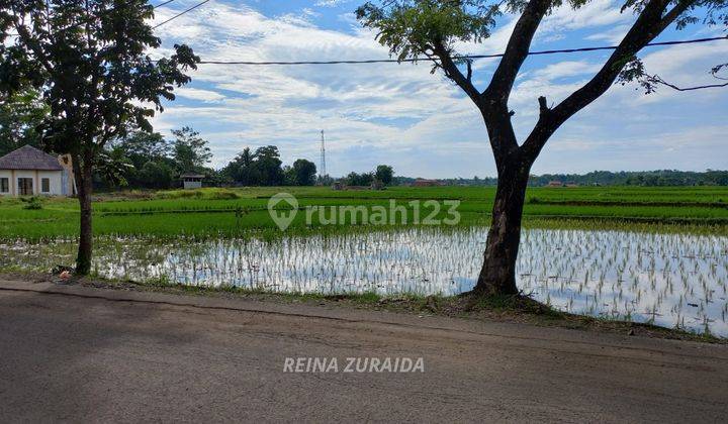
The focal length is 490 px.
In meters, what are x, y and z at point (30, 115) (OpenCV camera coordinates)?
(-6.20, -1.80, 9.06)

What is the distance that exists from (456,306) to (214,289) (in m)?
3.82

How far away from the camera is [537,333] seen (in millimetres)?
5258

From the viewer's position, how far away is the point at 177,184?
181ft

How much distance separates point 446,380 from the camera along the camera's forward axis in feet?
13.2

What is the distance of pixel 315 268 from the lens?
34.6 feet

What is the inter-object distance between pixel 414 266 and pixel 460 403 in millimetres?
7309

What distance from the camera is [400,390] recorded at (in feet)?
12.6

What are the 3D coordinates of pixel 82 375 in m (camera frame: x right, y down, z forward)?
(-2.38, 1.38, 4.11)

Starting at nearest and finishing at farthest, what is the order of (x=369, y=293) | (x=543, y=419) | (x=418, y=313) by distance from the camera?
(x=543, y=419) < (x=418, y=313) < (x=369, y=293)

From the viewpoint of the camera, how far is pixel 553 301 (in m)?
7.86

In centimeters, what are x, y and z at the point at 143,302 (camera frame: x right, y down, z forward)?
(-306, 126, 676)

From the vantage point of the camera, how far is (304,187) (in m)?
64.5

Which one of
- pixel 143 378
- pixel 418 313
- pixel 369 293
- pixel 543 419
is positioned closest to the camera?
pixel 543 419

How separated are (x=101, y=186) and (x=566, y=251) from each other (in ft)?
153

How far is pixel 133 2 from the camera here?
27.8 ft

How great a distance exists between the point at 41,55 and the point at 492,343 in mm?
8460

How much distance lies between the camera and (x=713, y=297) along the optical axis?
8078mm

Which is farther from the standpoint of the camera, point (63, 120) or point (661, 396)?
point (63, 120)

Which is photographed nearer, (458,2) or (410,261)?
(458,2)

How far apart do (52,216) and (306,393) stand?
2200 centimetres

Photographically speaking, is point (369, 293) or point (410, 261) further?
point (410, 261)

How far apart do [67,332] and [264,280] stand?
4.15 metres
